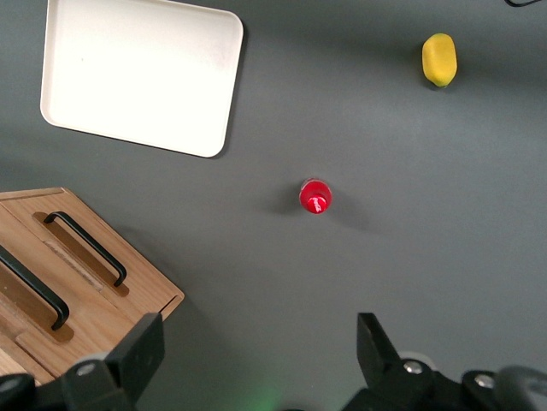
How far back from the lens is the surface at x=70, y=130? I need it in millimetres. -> 664mm.
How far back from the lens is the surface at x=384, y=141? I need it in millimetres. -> 618mm.
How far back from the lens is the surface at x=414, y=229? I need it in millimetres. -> 640mm.
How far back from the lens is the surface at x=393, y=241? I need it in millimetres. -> 646mm.
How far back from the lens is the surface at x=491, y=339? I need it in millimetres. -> 662mm.
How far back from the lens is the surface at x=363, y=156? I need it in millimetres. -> 626mm.
